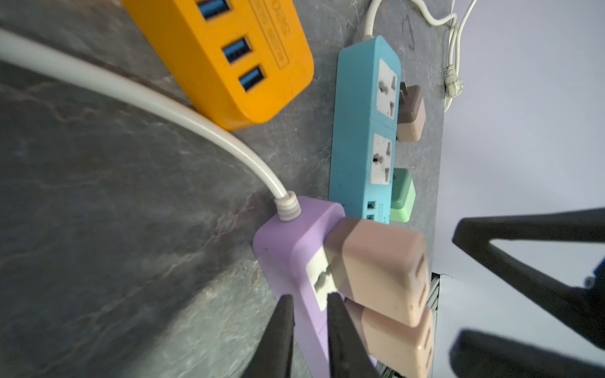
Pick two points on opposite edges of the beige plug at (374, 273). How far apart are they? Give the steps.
True size ≈ 4.3 cm
Opposite edges: (364, 306), (390, 225)
Size in the image = √((390 - 364)² + (306 - 225)²) = 85 px
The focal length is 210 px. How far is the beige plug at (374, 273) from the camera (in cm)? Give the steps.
Depth = focal length × true size / size in the image = 210 × 4.3 / 85 = 10.6 cm
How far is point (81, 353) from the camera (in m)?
0.073
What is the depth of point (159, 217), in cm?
8.6
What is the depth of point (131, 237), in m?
0.080
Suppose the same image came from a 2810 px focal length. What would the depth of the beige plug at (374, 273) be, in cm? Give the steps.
Depth = focal length × true size / size in the image = 2810 × 4.3 / 85 = 142.2 cm
